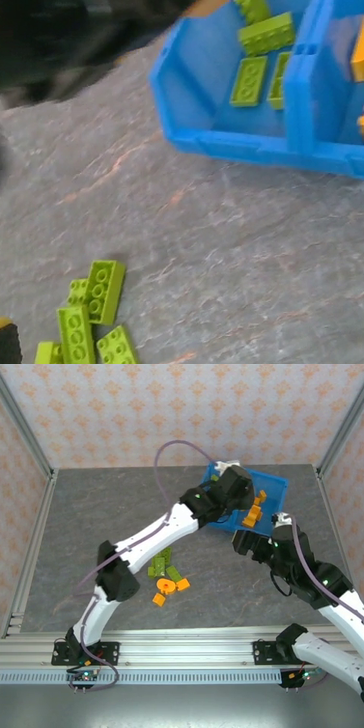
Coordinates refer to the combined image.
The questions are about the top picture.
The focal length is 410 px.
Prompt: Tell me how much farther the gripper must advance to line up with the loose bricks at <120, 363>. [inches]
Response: 7.9 inches

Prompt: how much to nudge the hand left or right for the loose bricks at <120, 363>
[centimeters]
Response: 9.2 centimeters left

